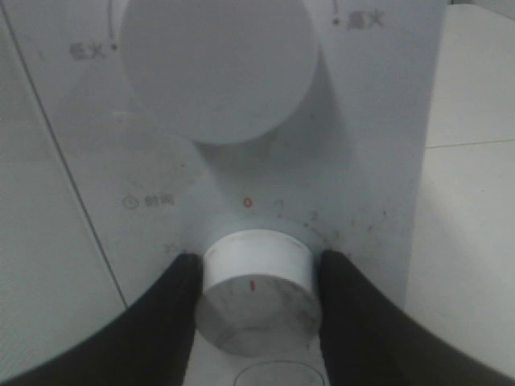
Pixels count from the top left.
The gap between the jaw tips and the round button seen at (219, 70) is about 3 inches.
